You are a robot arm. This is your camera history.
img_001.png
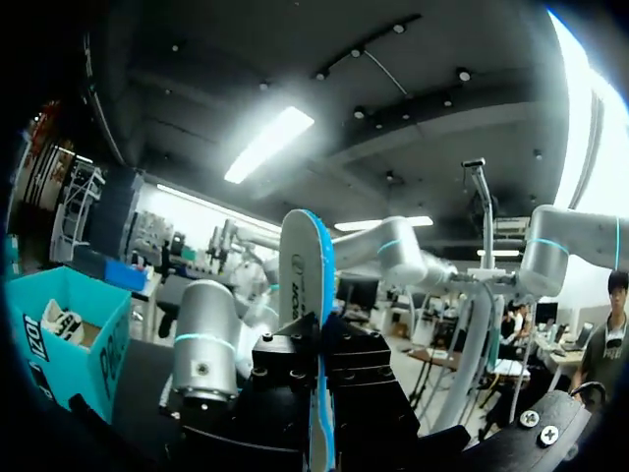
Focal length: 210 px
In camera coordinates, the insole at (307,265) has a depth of 0.4 ft.
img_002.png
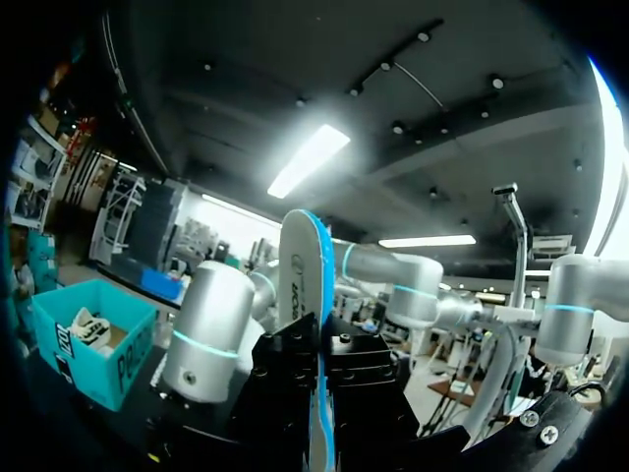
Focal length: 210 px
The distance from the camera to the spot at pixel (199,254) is 13.7 ft.
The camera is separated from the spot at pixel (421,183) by 8.8 ft.
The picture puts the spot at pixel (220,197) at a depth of 14.1 ft.
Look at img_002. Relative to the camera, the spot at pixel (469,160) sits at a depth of 6.3 ft.
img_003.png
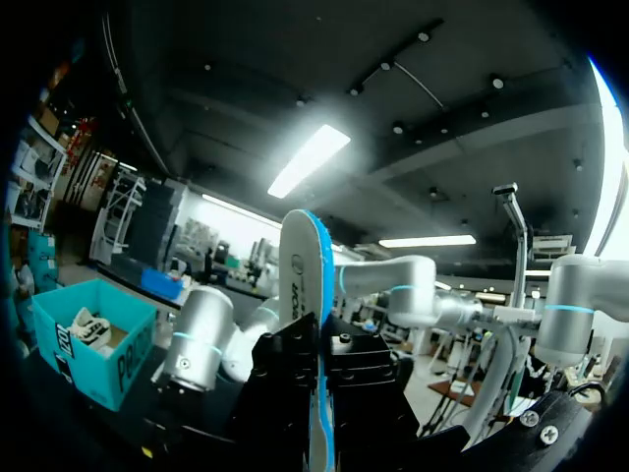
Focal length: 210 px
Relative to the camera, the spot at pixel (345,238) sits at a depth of 15.8 ft.
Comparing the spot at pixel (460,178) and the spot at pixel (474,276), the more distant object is the spot at pixel (474,276).
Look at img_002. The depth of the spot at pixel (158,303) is 3.5 ft.
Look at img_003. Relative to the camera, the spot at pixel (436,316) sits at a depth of 1.6 ft.
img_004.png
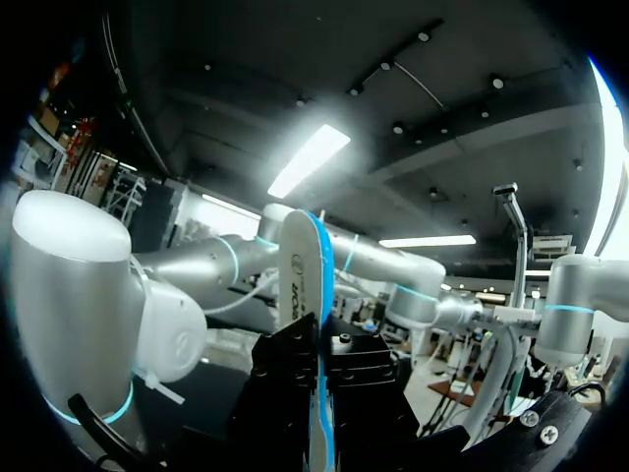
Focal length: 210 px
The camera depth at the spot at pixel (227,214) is 15.3 ft.
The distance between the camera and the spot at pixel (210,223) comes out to 14.8 ft.
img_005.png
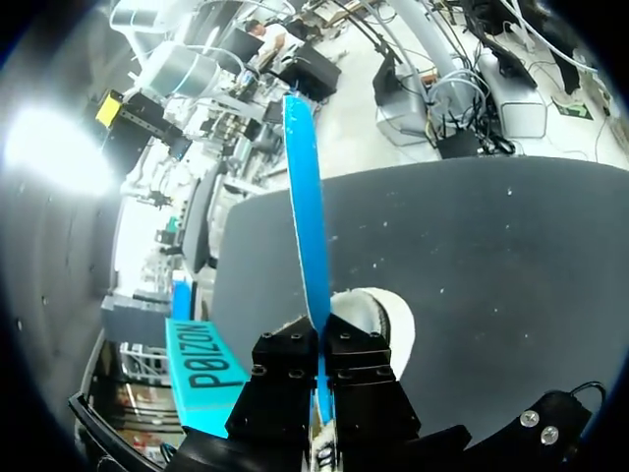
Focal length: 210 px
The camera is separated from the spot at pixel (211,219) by 3.6 ft.
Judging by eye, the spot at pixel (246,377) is 1.1 ft from the camera.
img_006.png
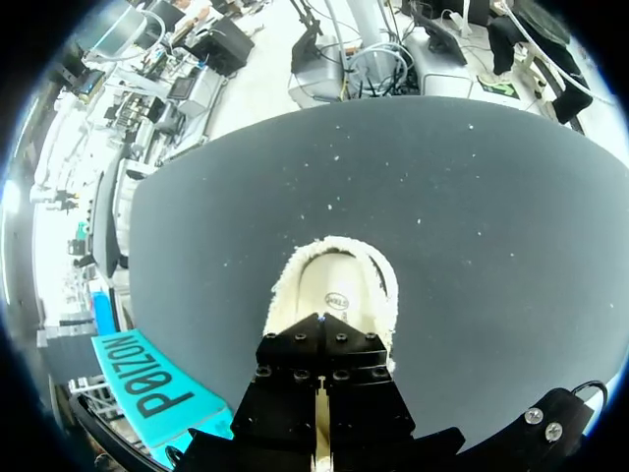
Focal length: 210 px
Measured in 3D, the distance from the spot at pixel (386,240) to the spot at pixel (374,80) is 3.1 ft.
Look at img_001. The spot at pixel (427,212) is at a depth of 13.3 ft.
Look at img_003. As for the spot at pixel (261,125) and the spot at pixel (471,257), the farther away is the spot at pixel (471,257).
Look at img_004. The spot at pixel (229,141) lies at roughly 9.3 ft from the camera.
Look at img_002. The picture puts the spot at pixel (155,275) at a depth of 3.8 ft.
